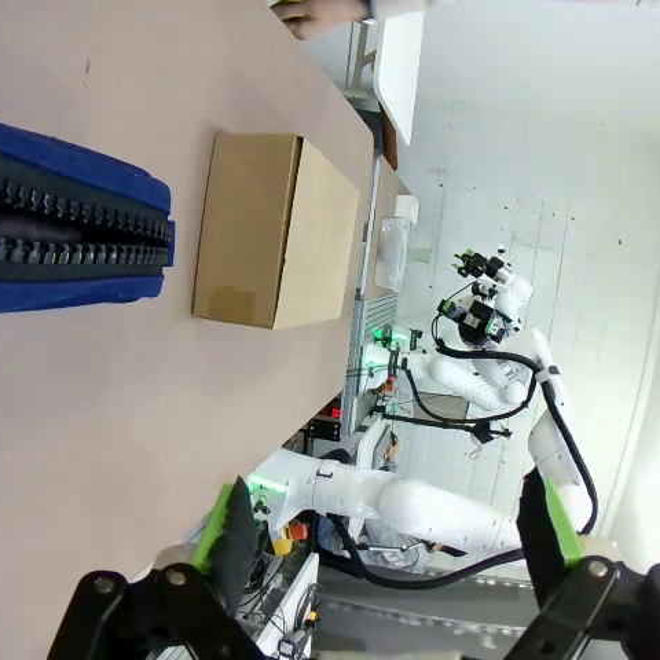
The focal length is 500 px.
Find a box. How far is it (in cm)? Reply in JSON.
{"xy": [279, 205], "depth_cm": 42.8}
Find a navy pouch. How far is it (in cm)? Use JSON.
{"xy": [32, 220], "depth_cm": 15.9}
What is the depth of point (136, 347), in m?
0.389
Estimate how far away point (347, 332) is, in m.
1.104
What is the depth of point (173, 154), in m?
0.390
